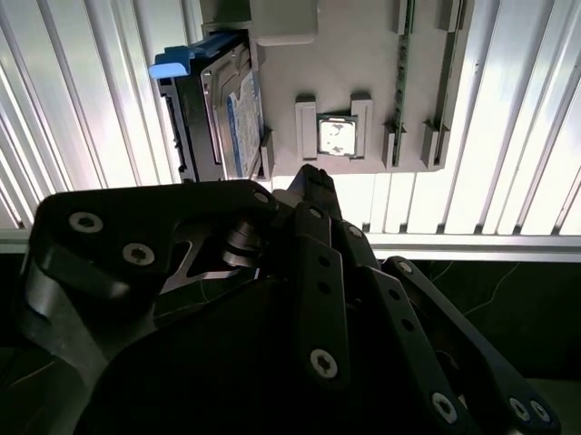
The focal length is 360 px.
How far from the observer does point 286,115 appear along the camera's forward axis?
12.61 inches

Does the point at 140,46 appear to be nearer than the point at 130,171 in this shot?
Yes

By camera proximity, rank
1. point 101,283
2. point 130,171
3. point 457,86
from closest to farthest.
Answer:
1. point 101,283
2. point 457,86
3. point 130,171

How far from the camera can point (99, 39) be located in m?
0.30

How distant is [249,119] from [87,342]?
213 mm

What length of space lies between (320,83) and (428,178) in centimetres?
14.4

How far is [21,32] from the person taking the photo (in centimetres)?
30.4

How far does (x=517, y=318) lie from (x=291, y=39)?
1.75 metres

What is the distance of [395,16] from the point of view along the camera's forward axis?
0.27 m

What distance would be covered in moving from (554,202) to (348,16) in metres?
0.28

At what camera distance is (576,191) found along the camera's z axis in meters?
0.35

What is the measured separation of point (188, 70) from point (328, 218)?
3.65 inches

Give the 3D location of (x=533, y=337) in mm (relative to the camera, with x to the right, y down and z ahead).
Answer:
(1071, 536, 1558)

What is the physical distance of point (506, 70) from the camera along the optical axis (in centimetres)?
29.7

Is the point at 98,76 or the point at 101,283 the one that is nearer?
the point at 101,283

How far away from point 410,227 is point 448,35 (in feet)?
0.62

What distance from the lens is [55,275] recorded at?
6.8 centimetres

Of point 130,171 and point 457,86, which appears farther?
point 130,171

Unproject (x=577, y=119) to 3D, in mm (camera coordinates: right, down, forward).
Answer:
(254, -85, 313)

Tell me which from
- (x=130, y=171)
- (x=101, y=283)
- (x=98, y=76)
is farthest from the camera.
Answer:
(x=130, y=171)

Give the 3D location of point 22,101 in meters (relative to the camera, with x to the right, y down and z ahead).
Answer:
(-0.254, -0.108, 0.337)

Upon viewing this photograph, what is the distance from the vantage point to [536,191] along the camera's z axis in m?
0.35

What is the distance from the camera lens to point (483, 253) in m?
0.40
